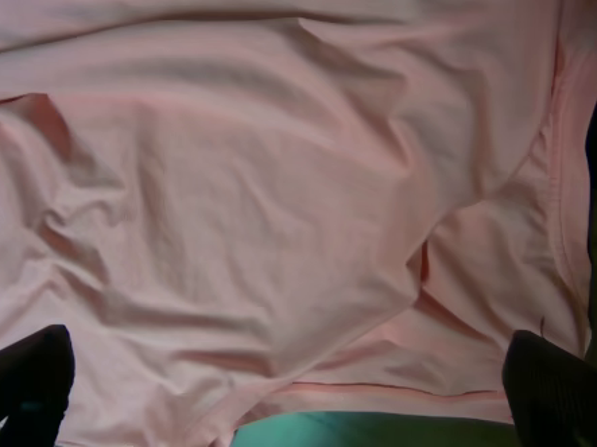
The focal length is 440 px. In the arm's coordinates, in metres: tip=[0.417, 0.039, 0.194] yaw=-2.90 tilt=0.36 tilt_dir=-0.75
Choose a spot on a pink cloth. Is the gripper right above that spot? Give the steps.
Pink cloth: pixel (228, 163)
Going straight down, the gripper lands at: (351, 215)
Error right in the picture ≈ -0.085 m
Error up in the picture ≈ 0.033 m
Picture right, in the arm's axes = (cos(yaw), sin(yaw)) = (cos(-2.90), sin(-2.90)) = (-0.971, -0.239)
Picture up, in the arm's axes = (-sin(yaw), cos(yaw)) = (0.239, -0.971)
Move = error right × picture right + error up × picture up = -0.085 × (-0.971, -0.239) + 0.033 × (0.239, -0.971) = (0.090, -0.012) m
Target = tip + move = (0.417, 0.039) + (0.090, -0.012) = (0.507, 0.027) m
Length of the move = √(0.090² + (-0.012)²) = 0.091 m
Lined up (within 0.02 m)? 0.091 ≥ 0.02, so no
